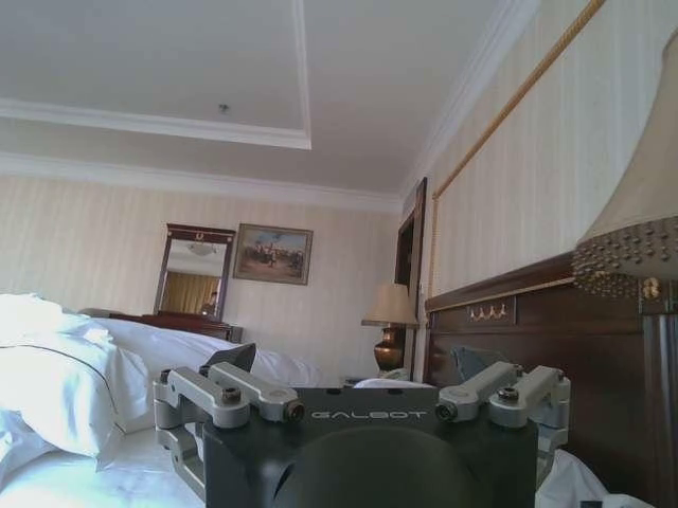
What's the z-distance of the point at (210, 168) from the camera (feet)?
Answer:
14.1
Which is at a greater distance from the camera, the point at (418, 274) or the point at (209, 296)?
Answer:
point at (209, 296)
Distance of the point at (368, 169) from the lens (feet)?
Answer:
13.0
